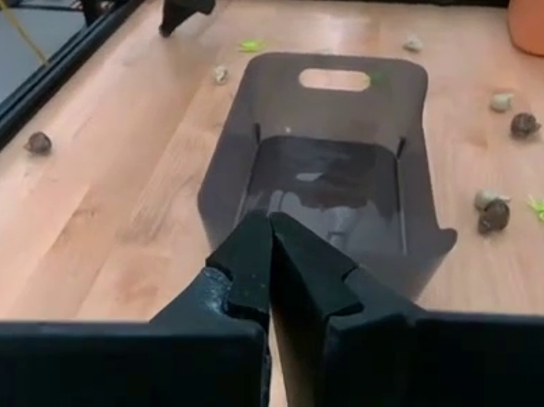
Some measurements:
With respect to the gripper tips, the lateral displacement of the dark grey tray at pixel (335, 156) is 3.5 in right.
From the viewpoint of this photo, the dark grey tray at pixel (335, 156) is 15.6 in away.
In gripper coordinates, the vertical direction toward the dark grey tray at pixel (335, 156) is down.
